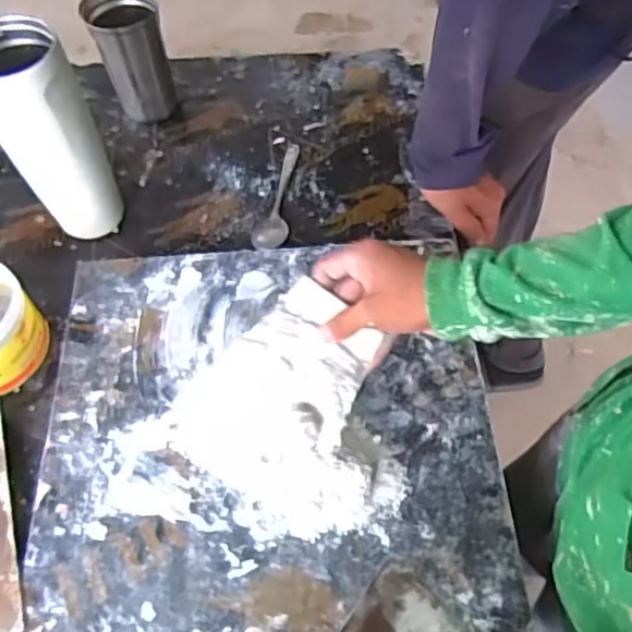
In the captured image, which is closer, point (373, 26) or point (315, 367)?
point (315, 367)

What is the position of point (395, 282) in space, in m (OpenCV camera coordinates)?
(0.059, -0.024, 0.473)

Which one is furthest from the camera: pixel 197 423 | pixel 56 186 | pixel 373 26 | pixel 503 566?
pixel 373 26

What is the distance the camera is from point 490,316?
17.41 inches

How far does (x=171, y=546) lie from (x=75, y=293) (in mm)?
295

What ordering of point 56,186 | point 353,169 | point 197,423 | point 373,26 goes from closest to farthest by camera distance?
point 197,423, point 56,186, point 353,169, point 373,26

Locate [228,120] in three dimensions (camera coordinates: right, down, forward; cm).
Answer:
(-11.1, -25.3, 85.9)

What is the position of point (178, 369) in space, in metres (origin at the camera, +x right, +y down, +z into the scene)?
(-0.132, 0.053, 0.642)

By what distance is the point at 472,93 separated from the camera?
63.1 cm

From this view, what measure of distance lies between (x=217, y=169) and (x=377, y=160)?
7.73 inches

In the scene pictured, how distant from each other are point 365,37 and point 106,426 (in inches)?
79.28

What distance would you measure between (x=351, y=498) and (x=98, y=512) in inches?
8.61

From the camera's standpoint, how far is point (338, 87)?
0.89 m

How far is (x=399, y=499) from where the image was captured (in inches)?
21.94

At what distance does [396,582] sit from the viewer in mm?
440

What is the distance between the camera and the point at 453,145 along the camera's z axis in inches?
27.99

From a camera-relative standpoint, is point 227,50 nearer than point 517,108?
No

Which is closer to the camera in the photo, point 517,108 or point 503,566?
point 503,566

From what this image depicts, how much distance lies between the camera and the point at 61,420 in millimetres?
622

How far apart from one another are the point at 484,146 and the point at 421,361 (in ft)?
0.87

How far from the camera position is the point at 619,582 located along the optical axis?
0.42 metres

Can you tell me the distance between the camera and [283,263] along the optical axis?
0.71 meters

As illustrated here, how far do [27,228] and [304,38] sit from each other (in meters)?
1.78
